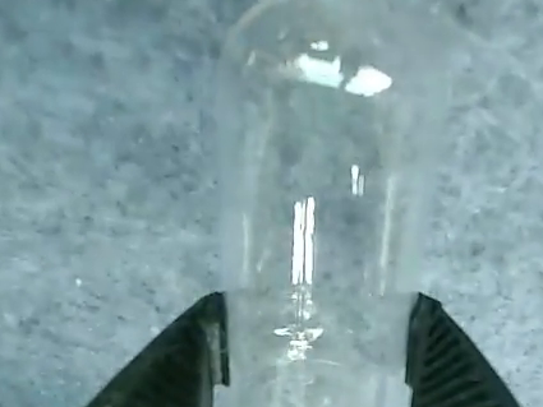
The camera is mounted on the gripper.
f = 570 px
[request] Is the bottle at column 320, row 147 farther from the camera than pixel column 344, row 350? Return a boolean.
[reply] False
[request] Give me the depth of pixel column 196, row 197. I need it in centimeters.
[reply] Depth: 13.7 cm.
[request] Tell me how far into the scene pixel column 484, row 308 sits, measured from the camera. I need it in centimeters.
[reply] Somewhere near 14.0 cm.
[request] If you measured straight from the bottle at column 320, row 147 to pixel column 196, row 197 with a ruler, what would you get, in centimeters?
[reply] Approximately 3.4 cm.
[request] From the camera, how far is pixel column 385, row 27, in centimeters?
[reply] Roughly 11.0 cm from the viewpoint.
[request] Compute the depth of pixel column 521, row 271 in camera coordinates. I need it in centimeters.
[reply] 13.4 cm from the camera.
